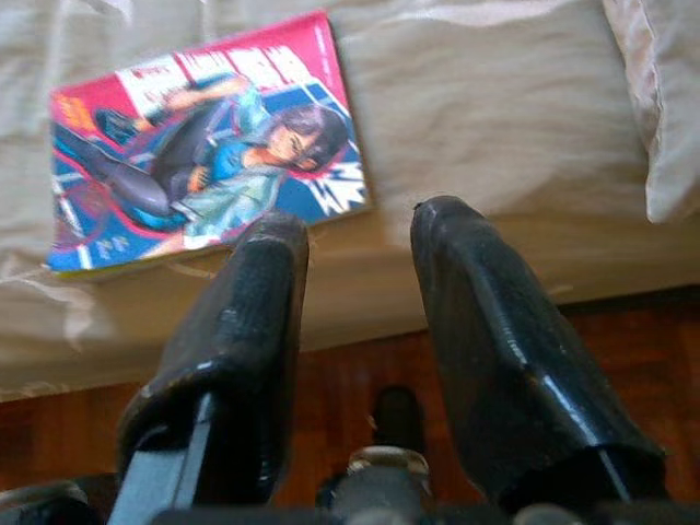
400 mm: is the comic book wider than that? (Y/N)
N
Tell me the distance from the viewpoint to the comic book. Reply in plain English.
The depth is 293 mm.
